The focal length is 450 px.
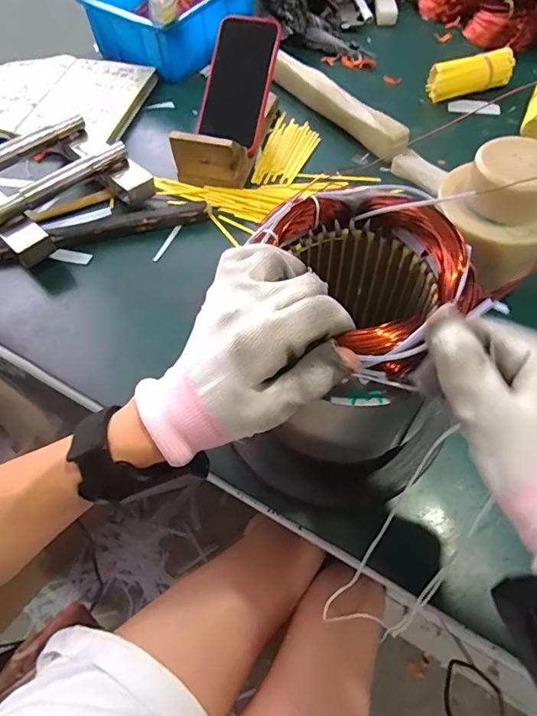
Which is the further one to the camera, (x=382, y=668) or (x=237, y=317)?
(x=382, y=668)

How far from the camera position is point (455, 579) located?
327 millimetres

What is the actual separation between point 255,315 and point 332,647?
433 mm

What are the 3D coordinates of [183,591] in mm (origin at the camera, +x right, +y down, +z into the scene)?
(-98, 269, 521)

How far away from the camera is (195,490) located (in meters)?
1.063

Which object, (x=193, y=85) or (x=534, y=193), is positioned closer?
(x=534, y=193)

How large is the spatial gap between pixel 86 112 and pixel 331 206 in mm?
497

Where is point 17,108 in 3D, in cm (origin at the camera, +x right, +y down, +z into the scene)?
(-36.0, -35.9, 65.1)

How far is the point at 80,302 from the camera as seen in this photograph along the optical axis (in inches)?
19.24

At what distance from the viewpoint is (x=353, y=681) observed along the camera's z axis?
47.1 cm

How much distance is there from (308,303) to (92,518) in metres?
0.960

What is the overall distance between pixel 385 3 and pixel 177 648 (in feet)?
3.269

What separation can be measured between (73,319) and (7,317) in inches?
2.78

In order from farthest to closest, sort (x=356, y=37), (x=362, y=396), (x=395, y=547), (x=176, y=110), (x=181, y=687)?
1. (x=356, y=37)
2. (x=176, y=110)
3. (x=181, y=687)
4. (x=395, y=547)
5. (x=362, y=396)

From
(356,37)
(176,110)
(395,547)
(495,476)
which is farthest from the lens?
(356,37)

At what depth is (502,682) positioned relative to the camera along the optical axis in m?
0.590

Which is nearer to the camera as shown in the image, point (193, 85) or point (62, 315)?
point (62, 315)

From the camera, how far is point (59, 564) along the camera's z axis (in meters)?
0.956

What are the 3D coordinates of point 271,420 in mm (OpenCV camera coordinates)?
(2, 34, 244)

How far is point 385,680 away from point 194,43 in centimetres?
114.0

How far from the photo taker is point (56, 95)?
26.00 inches

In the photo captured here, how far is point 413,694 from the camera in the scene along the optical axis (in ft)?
2.728

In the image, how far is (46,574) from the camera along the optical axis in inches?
37.44
